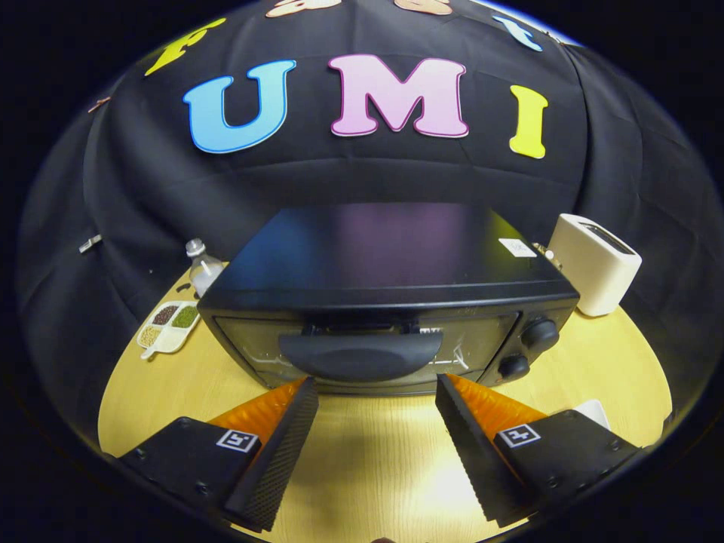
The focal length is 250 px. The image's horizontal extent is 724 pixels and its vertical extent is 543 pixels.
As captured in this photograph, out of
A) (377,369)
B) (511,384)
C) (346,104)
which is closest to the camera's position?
(377,369)

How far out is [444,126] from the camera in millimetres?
550

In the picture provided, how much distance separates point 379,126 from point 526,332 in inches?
25.59

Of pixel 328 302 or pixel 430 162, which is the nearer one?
pixel 328 302

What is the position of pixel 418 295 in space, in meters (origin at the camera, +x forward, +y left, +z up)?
(0.149, -0.035, -0.017)

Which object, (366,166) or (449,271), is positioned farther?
(366,166)

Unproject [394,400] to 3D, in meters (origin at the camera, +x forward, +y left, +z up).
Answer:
(0.250, -0.036, -0.172)

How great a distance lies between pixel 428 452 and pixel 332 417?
0.119 m

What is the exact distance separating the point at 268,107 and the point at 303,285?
2.181 feet

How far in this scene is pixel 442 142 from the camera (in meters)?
0.581

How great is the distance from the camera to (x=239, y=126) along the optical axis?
0.517m

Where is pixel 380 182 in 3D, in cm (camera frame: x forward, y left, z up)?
(65.3, -5.0, 28.6)

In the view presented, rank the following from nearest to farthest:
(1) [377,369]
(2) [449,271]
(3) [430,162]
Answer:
(1) [377,369]
(2) [449,271]
(3) [430,162]

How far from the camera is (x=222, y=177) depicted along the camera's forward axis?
1.971ft

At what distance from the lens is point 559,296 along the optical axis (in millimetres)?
136

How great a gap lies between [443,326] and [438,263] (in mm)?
56

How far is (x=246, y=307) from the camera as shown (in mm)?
150

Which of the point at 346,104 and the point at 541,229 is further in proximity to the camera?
the point at 541,229

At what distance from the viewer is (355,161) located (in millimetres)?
616

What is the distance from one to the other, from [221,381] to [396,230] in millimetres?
326

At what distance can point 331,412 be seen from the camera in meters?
0.241

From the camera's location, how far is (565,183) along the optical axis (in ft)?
2.055

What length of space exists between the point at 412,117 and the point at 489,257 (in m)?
0.590
